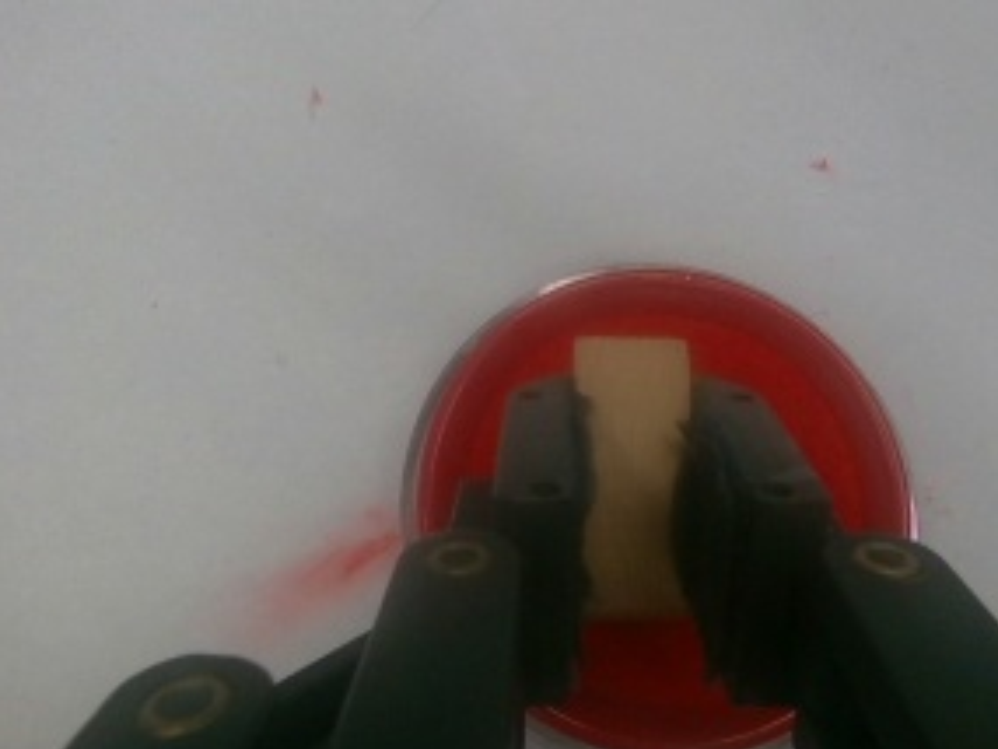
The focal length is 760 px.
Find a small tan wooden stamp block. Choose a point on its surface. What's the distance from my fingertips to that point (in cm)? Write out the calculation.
Where the fingertips would meet: pixel (626, 464), depth ≈ 11.2 cm
Small tan wooden stamp block: pixel (632, 460), depth ≈ 9.9 cm
Ahead = object depth − fingertip depth = 9.9 − 11.2 = -1.3 cm
Right of the fingertips ≈ 0.0 cm
Down from the fingertips ≈ -0.1 cm
Straight-line distance = √(ahead² + right² + down²) = √((-1.3)² + 0.0² + (-0.1)²) = 1.3 cm
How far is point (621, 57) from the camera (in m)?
0.16
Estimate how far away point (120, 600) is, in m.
0.12
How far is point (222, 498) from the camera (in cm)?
12.6
